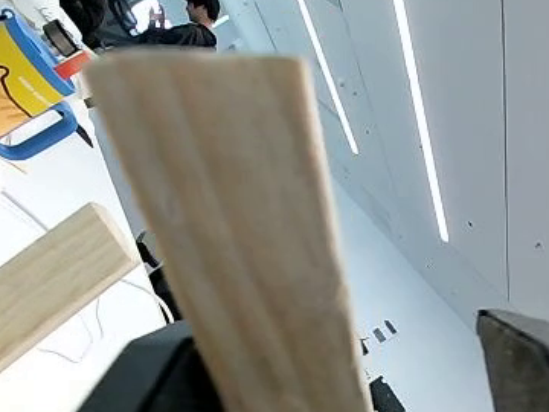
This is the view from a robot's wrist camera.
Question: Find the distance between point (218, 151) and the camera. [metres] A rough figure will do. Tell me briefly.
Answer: The estimated depth of point (218, 151) from the camera is 0.07 m.

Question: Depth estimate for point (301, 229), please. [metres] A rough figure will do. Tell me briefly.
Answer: The depth of point (301, 229) is 0.07 m.

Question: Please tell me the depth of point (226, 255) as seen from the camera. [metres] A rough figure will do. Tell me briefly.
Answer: Seen from the camera, point (226, 255) lies at a depth of 0.07 m.

